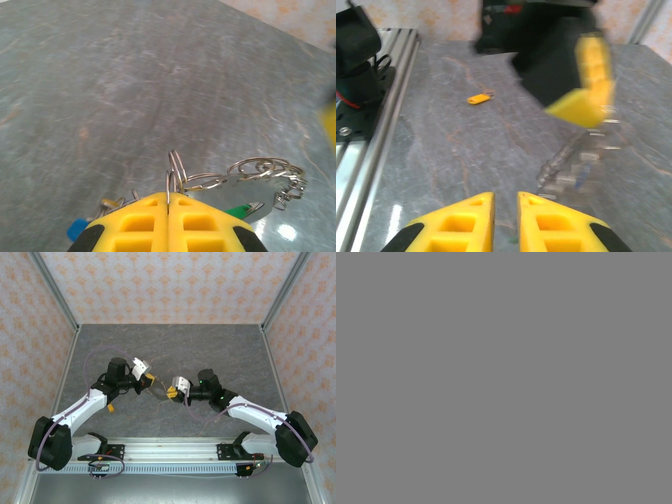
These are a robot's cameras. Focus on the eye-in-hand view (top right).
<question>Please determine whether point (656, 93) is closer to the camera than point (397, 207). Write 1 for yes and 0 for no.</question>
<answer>0</answer>
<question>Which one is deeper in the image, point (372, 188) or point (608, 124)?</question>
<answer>Point (608, 124).</answer>
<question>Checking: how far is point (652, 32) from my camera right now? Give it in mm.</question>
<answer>Approximately 666 millimeters.</answer>
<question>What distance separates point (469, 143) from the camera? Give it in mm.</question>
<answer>Approximately 330 millimeters.</answer>
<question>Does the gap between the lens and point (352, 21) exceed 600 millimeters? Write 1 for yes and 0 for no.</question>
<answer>0</answer>
